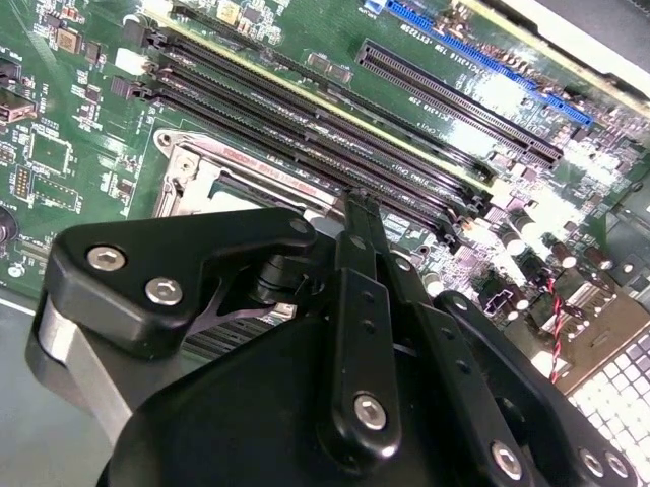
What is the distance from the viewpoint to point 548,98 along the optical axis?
146 mm

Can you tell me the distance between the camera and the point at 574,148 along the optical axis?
16.5cm

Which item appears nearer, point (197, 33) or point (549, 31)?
point (549, 31)

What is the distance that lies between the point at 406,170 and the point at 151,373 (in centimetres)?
13.0

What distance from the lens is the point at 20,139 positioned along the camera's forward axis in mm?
173

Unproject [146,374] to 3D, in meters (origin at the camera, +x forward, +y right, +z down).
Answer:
(0.070, -0.031, 0.023)

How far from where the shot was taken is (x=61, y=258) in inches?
2.75

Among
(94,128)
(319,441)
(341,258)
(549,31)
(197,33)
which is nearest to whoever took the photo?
(319,441)

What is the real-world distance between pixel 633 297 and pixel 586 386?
0.04 meters

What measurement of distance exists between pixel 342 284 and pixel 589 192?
141 mm

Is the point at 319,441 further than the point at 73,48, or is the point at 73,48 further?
the point at 73,48

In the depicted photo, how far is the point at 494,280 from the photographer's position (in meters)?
0.19

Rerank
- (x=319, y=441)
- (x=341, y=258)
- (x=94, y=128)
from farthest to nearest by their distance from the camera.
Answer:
(x=94, y=128) > (x=341, y=258) > (x=319, y=441)

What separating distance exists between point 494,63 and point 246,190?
0.358ft

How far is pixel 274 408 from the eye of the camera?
0.215 feet

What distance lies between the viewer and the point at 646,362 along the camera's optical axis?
0.16m

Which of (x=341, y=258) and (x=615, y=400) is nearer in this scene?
(x=341, y=258)

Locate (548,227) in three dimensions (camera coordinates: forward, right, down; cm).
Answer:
(18.3, 10.3, -0.6)

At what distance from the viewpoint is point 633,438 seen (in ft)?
0.50

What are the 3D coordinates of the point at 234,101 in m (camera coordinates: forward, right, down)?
(0.158, -0.035, -0.055)

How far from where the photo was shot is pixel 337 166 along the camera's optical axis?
170 mm

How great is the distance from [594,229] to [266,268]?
160mm
